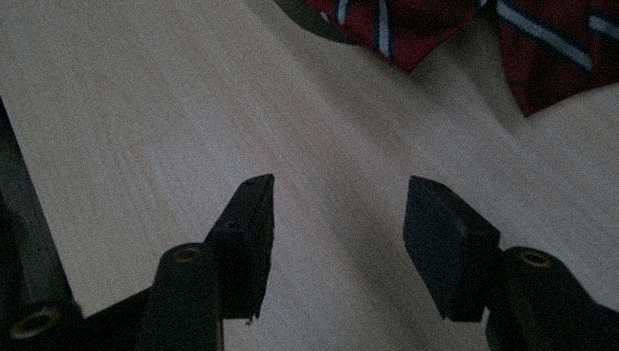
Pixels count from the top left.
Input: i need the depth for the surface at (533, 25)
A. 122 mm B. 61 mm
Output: A
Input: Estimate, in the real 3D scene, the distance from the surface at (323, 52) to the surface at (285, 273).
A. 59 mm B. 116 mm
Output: B
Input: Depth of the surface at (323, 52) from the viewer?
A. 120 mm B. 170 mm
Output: B
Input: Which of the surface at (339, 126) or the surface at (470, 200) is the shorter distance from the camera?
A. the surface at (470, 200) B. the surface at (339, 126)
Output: A
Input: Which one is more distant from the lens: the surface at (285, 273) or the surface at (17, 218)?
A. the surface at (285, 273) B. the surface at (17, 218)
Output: B
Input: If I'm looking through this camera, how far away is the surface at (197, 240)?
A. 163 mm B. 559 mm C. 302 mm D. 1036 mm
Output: A
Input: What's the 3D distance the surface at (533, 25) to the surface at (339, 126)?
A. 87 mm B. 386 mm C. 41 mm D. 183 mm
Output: A
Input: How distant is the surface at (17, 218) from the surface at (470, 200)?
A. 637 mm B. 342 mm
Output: B
